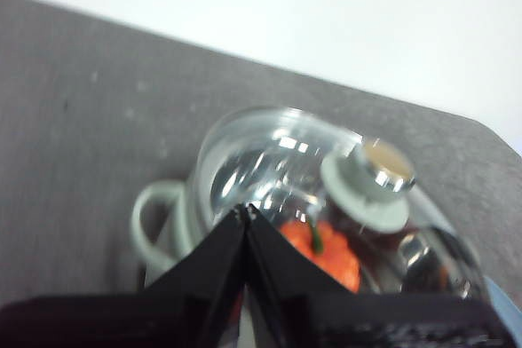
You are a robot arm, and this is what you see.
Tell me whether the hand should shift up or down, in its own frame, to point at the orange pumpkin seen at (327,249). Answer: down
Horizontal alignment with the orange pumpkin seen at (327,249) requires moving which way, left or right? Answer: right
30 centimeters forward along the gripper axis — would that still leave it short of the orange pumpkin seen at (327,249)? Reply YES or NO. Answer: NO
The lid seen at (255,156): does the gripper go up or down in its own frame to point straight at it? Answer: down
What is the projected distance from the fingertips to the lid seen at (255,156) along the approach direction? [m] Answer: 0.225 meters
